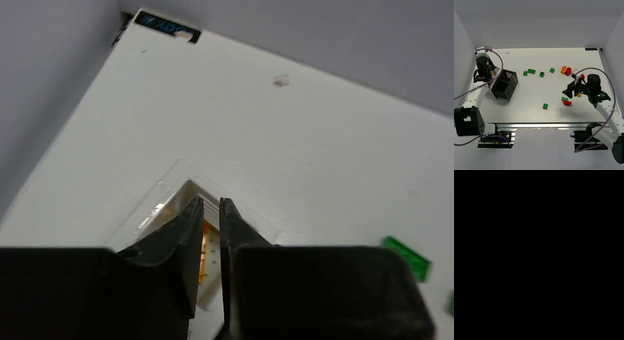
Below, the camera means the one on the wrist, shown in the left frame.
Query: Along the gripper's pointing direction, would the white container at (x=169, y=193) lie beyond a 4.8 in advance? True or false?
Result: False
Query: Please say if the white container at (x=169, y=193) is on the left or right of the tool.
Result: I'd say left.
